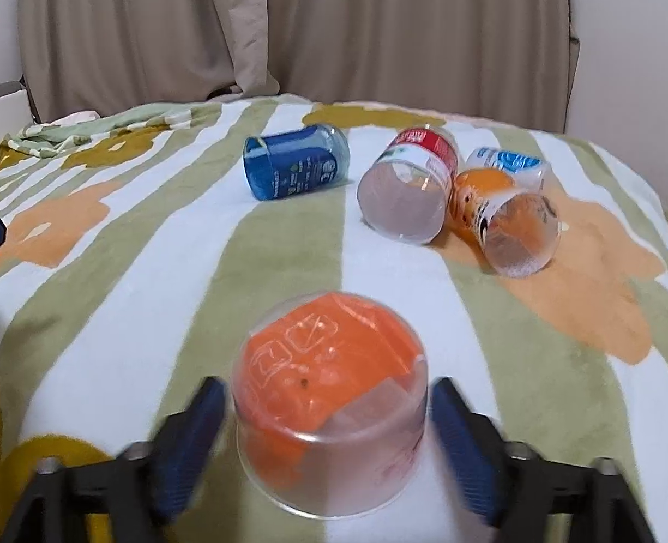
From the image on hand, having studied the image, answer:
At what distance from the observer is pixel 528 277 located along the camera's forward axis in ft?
0.609

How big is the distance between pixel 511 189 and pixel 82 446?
260 millimetres

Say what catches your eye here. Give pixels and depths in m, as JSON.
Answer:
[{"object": "red cup", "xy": [407, 192], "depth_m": 0.207}, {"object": "flower-patterned fleece blanket", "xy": [271, 252], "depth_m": 0.208}, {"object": "orange cup", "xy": [331, 415], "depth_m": 0.073}, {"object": "blue cup", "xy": [295, 168], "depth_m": 0.271}]

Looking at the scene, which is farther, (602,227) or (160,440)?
(602,227)

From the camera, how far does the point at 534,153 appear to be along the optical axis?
0.357 metres

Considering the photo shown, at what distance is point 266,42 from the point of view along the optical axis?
2.167 feet

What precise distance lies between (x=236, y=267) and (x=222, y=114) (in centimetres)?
55.7

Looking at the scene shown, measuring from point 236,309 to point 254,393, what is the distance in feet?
0.297

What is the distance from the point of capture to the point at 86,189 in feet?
1.222

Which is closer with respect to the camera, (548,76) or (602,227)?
(602,227)

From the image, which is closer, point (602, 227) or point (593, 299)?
point (593, 299)

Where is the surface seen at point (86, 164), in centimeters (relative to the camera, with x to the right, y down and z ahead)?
(-48.4, -22.3, 50.4)

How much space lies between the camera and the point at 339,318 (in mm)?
93

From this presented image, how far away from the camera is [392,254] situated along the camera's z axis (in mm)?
211

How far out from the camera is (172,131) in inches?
23.41

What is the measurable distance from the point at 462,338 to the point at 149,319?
6.36 inches

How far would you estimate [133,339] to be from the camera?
0.146 m

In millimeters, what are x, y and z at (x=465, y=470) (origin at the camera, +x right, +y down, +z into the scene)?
(34, 50, 69)
